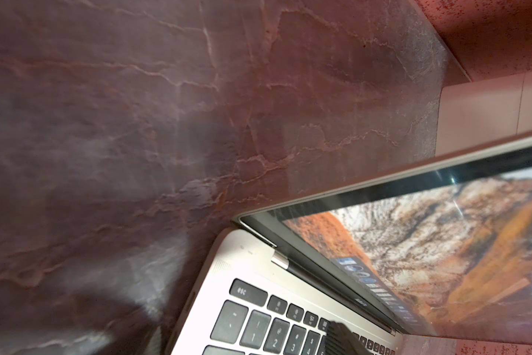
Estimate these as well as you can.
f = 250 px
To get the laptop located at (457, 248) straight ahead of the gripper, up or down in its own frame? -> Up.
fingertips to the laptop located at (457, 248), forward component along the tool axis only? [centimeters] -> Around 1.9 cm.
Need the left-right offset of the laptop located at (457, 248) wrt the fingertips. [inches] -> 3.4 in to the right.
